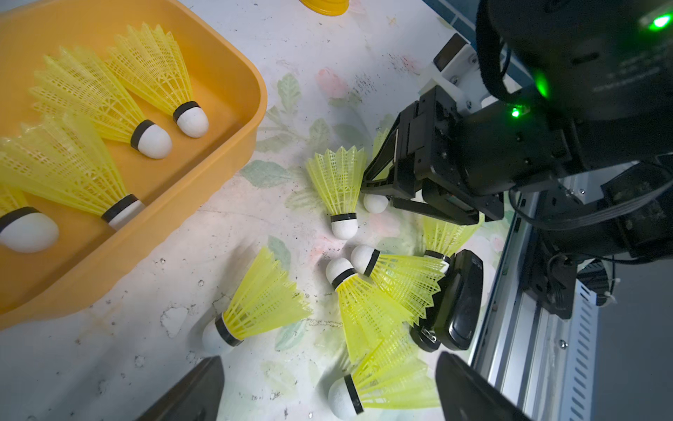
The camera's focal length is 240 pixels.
Along the camera's viewing axis, point (358,82) is 32 cm out.
From the lens, point (103,363) is about 16 cm away.
The range from the camera to point (149,183) is 21 cm.
In camera coordinates, point (450,199) has a depth of 16 cm.
Of point (487,308) and point (343,37), the one farther from the camera is point (343,37).
The scene depth at point (173,163) is 22 cm.
The segment joining point (173,163) and point (343,37) has a length of 29 cm.
